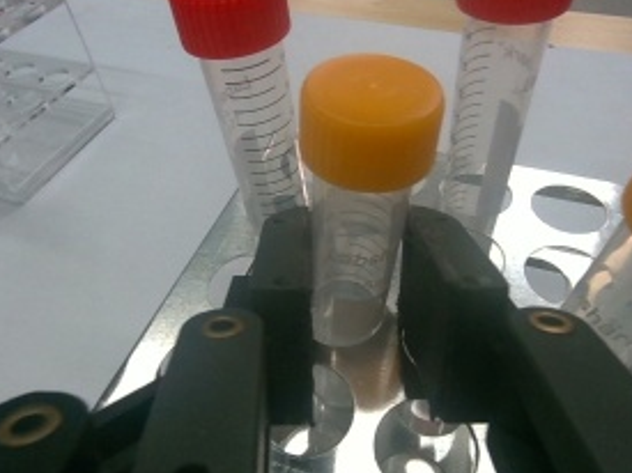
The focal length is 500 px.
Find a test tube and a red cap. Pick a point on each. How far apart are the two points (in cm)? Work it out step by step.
Test tube: pixel (371, 92), depth: about 7.6 cm
Red cap: pixel (230, 19), depth: about 8.3 cm
Offset across the image: about 2.7 cm
Depth offset = 8.3 - 7.6 = 0.7 cm
Distance = sqrt(offset across the image^2 + depth offset^2) = sqrt(2.7^2 + 0.7^2) = 2.8 cm
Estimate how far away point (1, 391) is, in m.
0.183
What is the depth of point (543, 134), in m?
0.265
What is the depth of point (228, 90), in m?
0.095
